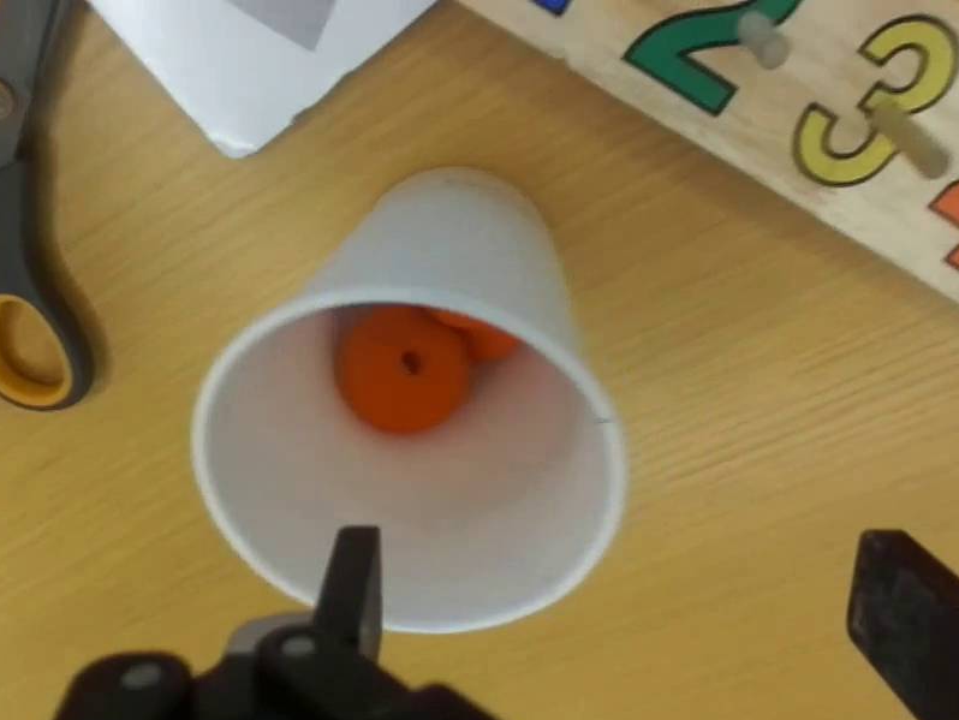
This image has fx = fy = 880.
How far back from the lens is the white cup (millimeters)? About 218 mm.
